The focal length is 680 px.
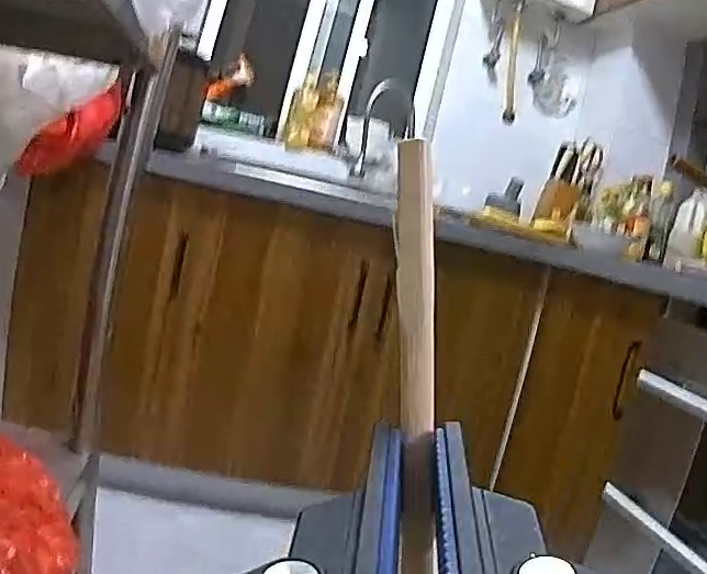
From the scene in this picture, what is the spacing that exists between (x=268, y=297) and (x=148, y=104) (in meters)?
0.88

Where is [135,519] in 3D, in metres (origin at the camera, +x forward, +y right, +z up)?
(1.394, -0.492, -0.514)

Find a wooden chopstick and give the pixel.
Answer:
(415,290)

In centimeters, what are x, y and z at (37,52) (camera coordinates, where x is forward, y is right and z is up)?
(61.2, -32.8, 23.8)

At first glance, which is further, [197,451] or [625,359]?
[197,451]

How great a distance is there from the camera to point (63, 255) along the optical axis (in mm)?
1402

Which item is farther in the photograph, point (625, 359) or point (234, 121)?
point (234, 121)

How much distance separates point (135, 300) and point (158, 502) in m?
0.48

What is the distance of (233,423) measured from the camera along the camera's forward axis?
151.5 cm

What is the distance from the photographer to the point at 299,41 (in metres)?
2.08

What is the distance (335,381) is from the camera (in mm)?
1538

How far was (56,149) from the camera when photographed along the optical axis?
1.14 m

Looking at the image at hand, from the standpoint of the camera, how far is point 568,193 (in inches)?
76.33

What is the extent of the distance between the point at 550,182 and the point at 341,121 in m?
0.67

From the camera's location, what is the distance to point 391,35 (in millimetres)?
2127

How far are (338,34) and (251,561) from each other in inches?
62.97

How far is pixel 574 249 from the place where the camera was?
141.5 centimetres

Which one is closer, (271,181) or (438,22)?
(271,181)
